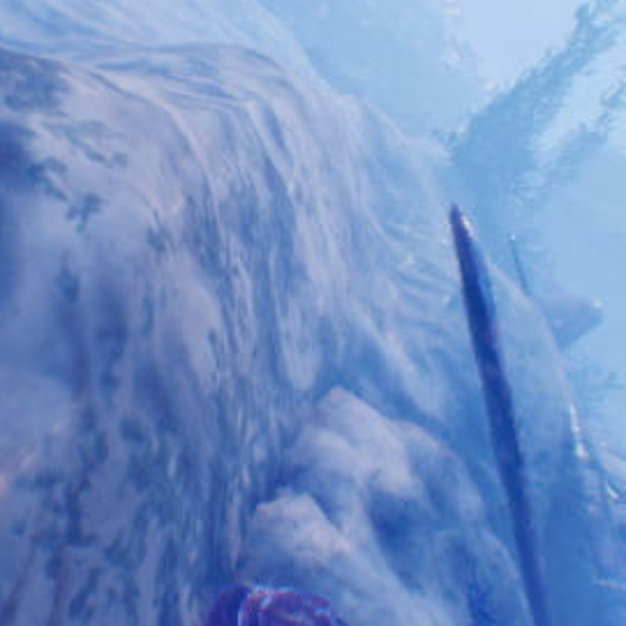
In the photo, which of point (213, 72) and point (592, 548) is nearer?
point (213, 72)

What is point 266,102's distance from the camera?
8514 mm

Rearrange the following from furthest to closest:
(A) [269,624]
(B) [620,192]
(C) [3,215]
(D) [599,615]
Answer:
(B) [620,192] > (D) [599,615] > (A) [269,624] > (C) [3,215]

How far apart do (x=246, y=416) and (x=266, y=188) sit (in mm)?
2316

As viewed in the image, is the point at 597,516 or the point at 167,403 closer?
the point at 167,403

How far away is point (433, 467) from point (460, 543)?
2.82ft

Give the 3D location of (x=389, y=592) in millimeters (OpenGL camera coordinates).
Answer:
(657, -2521, -7741)

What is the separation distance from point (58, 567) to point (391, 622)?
11.9 ft

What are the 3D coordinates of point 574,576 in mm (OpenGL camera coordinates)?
(3361, -3304, -11082)

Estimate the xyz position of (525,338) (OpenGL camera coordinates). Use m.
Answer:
(3.37, -0.27, -12.72)

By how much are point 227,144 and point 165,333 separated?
95.5 inches

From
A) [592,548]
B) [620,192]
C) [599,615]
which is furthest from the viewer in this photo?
[620,192]

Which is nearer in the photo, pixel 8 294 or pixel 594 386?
pixel 8 294

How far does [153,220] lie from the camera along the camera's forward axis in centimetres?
538

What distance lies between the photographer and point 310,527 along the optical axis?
7683 millimetres

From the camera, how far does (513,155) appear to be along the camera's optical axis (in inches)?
812

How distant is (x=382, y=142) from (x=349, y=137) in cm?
209

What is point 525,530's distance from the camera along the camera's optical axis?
8426 millimetres

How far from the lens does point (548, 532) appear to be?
11.8 m

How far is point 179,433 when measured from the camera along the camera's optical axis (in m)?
5.72

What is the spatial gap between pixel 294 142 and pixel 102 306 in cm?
446

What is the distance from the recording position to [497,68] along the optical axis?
70109 mm

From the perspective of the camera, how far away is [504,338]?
488 inches
